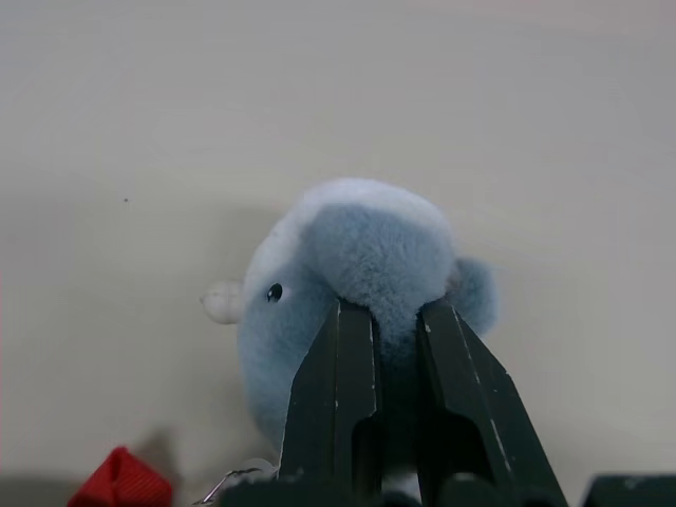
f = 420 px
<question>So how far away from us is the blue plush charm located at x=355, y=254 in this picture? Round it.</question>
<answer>around 8 centimeters</answer>
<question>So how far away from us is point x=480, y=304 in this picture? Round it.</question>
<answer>around 9 centimeters</answer>
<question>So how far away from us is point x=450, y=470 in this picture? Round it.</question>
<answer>around 6 centimeters</answer>
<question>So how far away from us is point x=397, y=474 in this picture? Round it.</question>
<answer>around 8 centimeters</answer>
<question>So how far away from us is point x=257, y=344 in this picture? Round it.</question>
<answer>around 10 centimeters</answer>
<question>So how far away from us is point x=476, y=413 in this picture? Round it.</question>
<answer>around 6 centimeters</answer>
